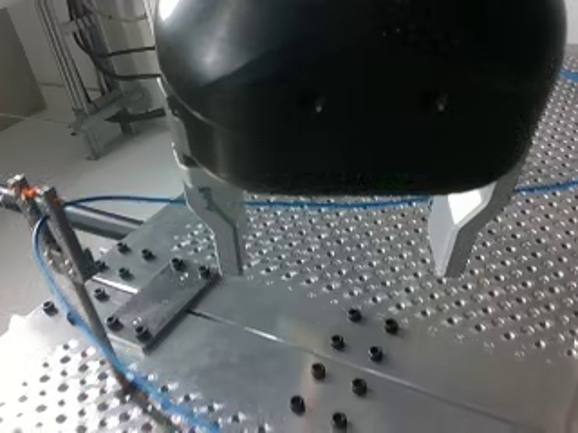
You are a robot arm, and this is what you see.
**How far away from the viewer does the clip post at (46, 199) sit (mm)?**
285 millimetres

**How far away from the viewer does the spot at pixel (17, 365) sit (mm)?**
418 millimetres

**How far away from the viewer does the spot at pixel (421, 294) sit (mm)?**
429 millimetres

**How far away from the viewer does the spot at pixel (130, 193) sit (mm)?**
2031 millimetres

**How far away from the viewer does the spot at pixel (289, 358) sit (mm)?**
391 millimetres

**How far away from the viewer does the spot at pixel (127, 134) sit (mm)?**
2442 millimetres

